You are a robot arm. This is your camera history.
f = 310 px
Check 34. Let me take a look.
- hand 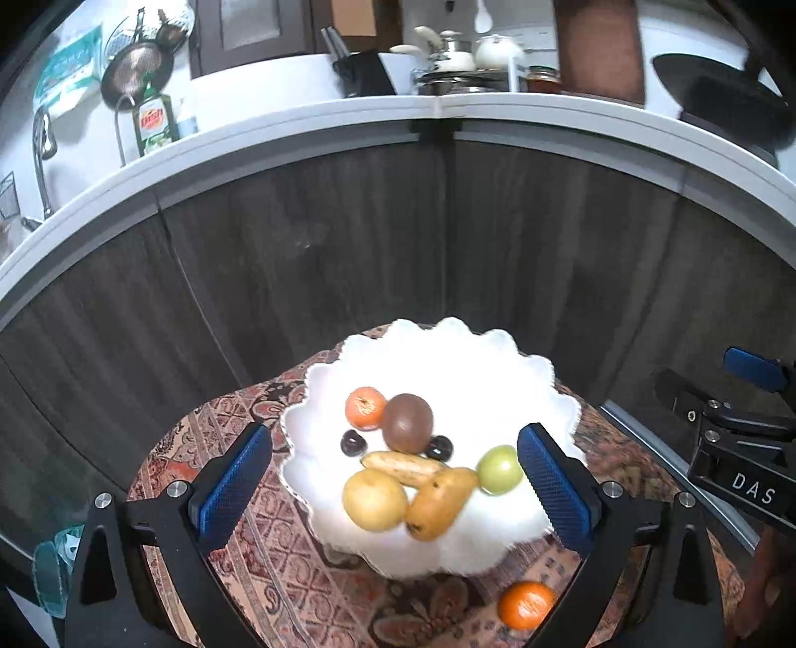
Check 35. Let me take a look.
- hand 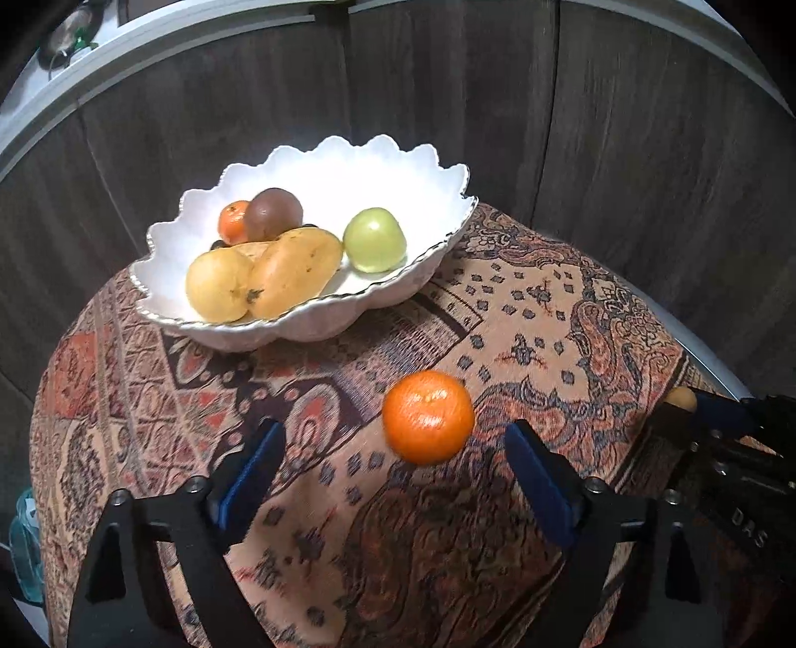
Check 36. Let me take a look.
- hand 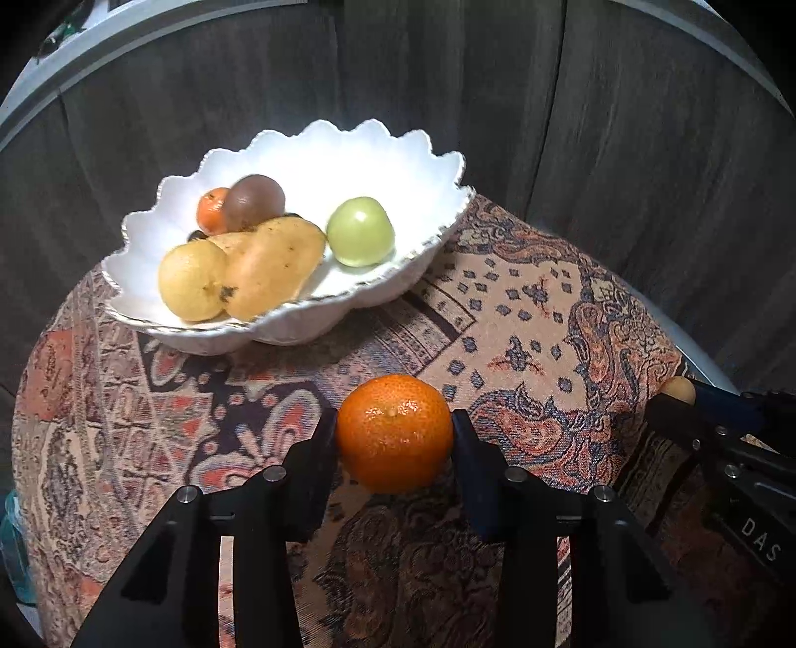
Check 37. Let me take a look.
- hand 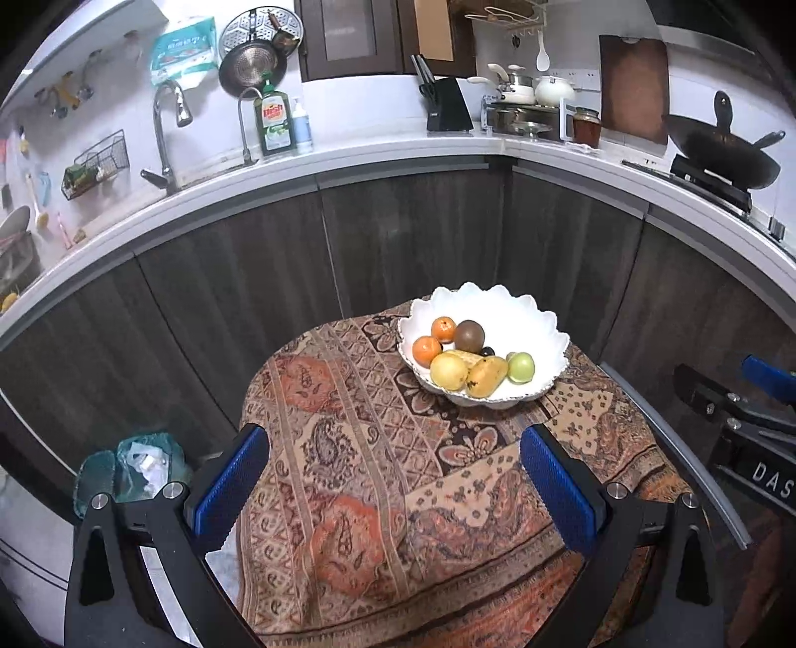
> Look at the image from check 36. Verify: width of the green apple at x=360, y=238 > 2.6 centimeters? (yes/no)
Yes.
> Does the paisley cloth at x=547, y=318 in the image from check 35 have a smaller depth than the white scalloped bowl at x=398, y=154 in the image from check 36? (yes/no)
Yes.
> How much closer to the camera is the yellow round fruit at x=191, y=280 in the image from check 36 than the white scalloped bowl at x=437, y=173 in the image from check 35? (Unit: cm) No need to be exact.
9 centimeters.
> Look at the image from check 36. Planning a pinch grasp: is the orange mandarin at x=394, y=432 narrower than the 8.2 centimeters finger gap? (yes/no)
Yes.
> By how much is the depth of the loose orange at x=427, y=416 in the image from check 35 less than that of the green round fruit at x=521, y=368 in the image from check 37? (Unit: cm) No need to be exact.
31 centimeters.
